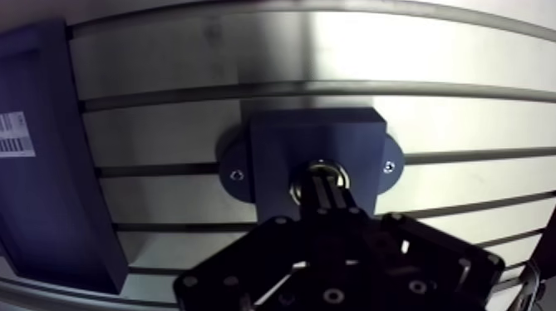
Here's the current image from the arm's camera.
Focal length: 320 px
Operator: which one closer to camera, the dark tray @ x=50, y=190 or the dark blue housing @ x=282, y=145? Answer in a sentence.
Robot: Checking the dark tray @ x=50, y=190 against the dark blue housing @ x=282, y=145, the one with less depth is the dark blue housing.
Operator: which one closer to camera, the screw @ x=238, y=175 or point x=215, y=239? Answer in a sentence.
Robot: Checking the screw @ x=238, y=175 against point x=215, y=239, the one with less depth is the screw @ x=238, y=175.
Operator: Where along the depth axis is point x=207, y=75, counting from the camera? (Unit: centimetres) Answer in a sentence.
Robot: Along the camera's viewing axis, point x=207, y=75 is 17.4 cm out.
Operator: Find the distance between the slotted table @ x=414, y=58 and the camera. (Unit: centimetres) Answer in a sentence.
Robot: From the viewpoint of this photo, the slotted table @ x=414, y=58 is 17.4 cm away.
